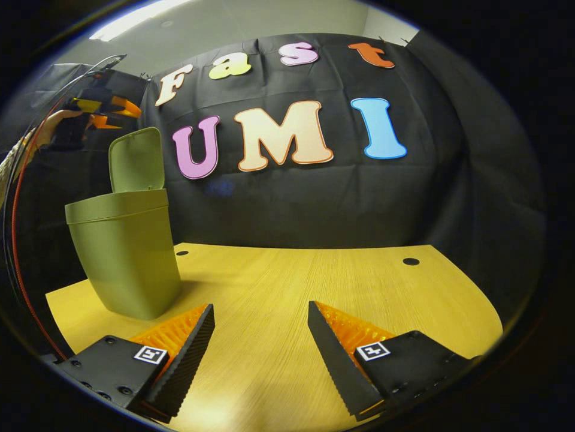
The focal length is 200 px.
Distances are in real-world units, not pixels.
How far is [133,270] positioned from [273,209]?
0.573m

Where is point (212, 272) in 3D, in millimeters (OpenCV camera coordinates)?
(-239, 206, 561)

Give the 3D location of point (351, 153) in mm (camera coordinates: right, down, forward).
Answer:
(246, -261, 652)

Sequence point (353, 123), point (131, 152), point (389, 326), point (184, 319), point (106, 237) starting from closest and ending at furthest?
point (184, 319), point (106, 237), point (389, 326), point (131, 152), point (353, 123)

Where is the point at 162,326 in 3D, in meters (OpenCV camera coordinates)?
(-0.079, 0.082, 0.083)

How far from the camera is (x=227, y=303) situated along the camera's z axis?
15.30 inches

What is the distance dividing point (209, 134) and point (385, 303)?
95.4cm

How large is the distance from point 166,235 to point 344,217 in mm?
591

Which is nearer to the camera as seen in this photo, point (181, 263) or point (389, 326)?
point (389, 326)

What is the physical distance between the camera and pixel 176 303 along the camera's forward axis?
1.190ft

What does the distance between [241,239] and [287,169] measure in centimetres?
39.1

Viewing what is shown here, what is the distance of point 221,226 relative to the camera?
830 millimetres

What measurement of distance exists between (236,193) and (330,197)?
1.248 feet

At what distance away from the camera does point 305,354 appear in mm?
232

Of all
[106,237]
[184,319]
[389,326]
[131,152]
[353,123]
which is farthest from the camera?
[353,123]

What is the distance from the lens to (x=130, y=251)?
0.809 feet

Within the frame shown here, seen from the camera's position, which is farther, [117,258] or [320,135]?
[320,135]

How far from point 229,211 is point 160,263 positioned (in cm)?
49.3

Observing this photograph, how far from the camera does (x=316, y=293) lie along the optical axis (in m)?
0.432

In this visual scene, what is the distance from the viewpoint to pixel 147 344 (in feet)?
0.195

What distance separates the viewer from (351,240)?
712mm

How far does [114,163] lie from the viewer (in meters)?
0.350

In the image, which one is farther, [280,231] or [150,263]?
[280,231]
